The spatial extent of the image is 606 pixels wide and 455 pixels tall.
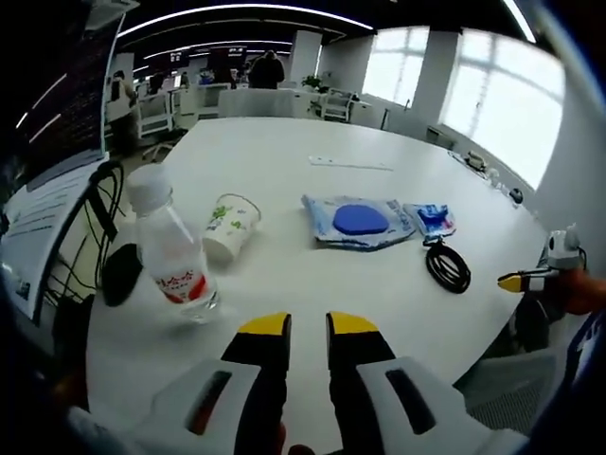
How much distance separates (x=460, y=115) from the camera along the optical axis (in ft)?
5.854

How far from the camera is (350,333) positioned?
81mm

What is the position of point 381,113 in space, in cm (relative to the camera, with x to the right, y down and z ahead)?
(144.7, -224.5, 335.4)

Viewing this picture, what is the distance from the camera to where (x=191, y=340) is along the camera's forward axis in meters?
0.167

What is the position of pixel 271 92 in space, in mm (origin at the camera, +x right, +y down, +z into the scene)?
(-208, -743, 924)

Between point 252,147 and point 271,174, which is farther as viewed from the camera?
point 252,147

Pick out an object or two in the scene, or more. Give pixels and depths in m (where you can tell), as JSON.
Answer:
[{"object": "clear water bottle", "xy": [173, 248]}, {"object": "cable", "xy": [447, 264]}, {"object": "small blue packet", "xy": [431, 220], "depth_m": 0.389}, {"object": "wide white counter", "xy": [284, 160], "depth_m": 0.524}, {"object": "white paper cup", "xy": [230, 227], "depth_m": 0.235}]

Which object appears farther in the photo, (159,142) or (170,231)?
(159,142)

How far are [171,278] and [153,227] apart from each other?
4.2 cm

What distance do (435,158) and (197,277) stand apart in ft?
3.891

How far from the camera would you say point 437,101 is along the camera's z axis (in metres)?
2.025

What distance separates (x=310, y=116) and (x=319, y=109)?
20.7cm

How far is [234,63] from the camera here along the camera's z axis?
7.174 feet

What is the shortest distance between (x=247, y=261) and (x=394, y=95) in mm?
4024

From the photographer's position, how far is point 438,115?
2096mm

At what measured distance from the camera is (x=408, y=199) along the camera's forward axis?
477 mm

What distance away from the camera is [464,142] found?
1843mm

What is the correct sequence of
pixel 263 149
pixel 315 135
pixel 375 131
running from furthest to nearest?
1. pixel 375 131
2. pixel 315 135
3. pixel 263 149
